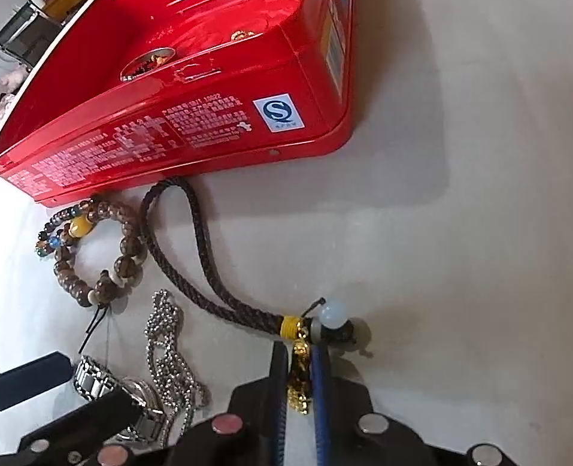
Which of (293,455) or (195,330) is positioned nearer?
(293,455)

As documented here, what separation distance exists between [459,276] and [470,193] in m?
0.034

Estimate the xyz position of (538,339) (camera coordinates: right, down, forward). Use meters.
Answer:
(0.083, 0.034, 0.097)

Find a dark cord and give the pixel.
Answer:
(202, 273)

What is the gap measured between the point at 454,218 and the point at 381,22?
0.464 ft

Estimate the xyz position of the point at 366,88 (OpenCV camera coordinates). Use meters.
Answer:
(0.039, -0.073, 0.172)

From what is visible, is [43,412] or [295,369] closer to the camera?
[295,369]

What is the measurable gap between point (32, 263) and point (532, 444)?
0.309m

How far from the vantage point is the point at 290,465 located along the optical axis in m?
0.110

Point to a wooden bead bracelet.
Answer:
[100, 255]

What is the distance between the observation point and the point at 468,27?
0.169 m

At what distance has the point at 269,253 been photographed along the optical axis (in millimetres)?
151

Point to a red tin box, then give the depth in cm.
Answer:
(202, 111), 14.5 cm

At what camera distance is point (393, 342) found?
11.7 centimetres

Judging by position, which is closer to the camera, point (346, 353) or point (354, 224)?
point (346, 353)

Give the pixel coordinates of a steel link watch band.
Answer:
(100, 381)

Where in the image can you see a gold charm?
(299, 381)

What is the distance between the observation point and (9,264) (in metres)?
0.245

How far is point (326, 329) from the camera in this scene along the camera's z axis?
12.0 cm

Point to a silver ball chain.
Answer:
(170, 356)

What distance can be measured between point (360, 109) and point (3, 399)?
9.06 inches

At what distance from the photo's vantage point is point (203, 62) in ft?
0.397

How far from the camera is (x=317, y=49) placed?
122 mm
